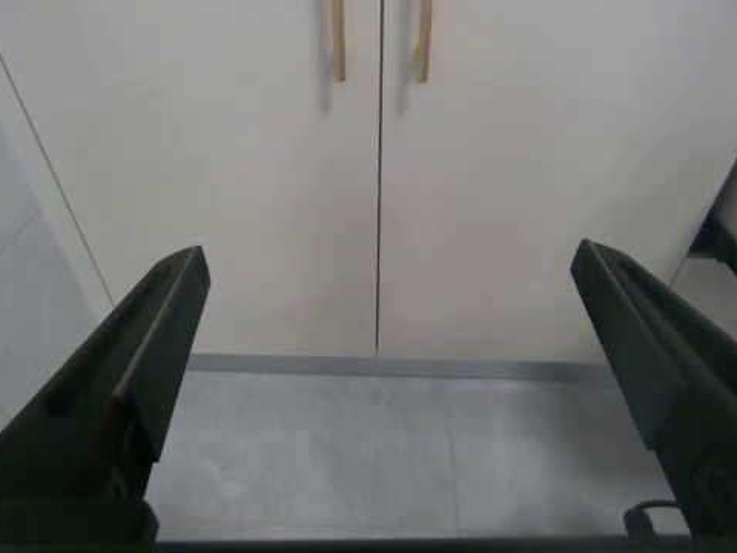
Based on this photo, what's the distance between the point at (255,137) and the point at (318,137)?
1: 12.4 cm
2: 7.1 cm
Answer: 2
dist the point at (722,146) to the point at (713,272)?
1: 13.3 cm
2: 19.8 cm
Answer: 2
Figure out the depth difference between the point at (332,320) and the closer point at (318,137)
1: 20.4 cm
2: 9.5 cm
3: 2.0 cm
4: 4.4 cm
Answer: 1
How long would a straight line from the point at (19,321) to the point at (332,320) be?
1: 10.1 cm
2: 41.2 cm
3: 20.4 cm
Answer: 2
What depth does the camera see the point at (479,320) at?
1: 75.6 cm
2: 280.3 cm
3: 145.6 cm
Answer: 1
What distance separates the point at (722,146) from the camera?
1: 32.7 cm
2: 55.9 cm
Answer: 2
Which of the point at (713,272) and the point at (255,137) is at the front, depth-wise?
1: the point at (255,137)
2: the point at (713,272)
Answer: 1
